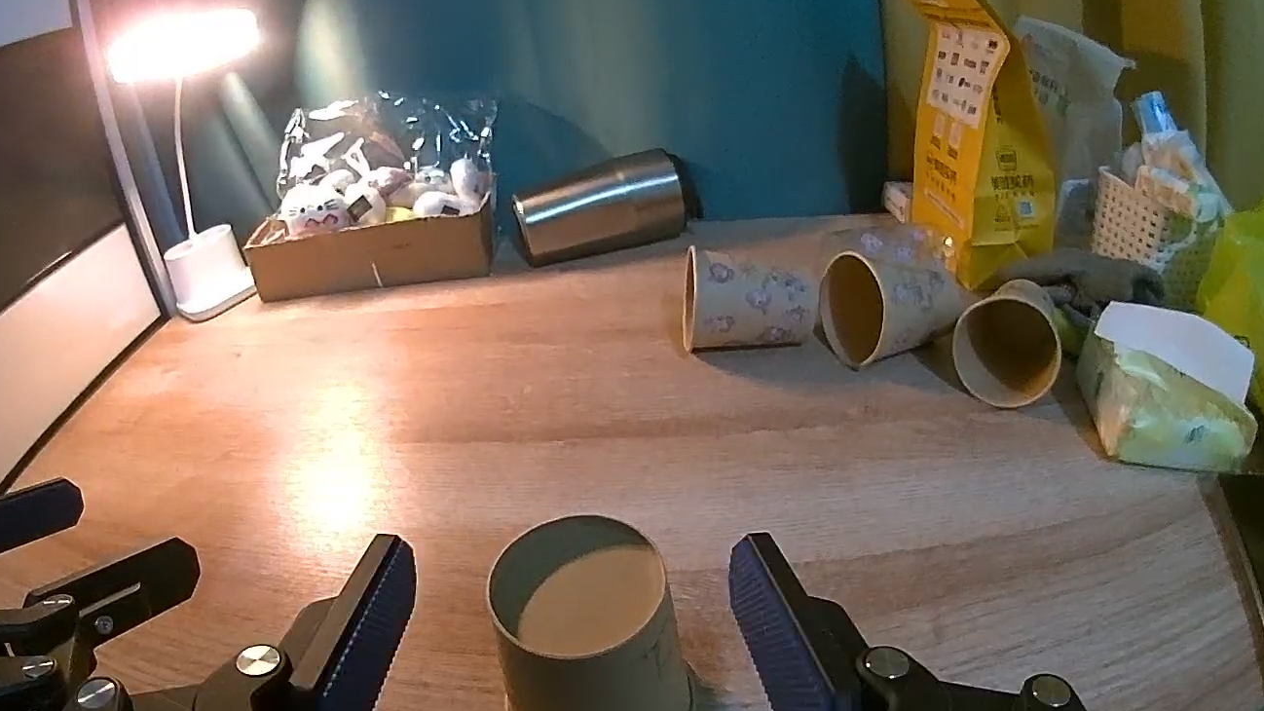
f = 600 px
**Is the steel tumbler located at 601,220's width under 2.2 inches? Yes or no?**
No.

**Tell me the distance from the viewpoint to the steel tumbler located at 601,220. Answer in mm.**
About 540 millimeters.

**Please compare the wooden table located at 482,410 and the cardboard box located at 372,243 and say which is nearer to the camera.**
The wooden table.

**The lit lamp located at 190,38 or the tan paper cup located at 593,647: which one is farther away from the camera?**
The lit lamp.

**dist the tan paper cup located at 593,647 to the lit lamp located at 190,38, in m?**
About 0.623 meters.

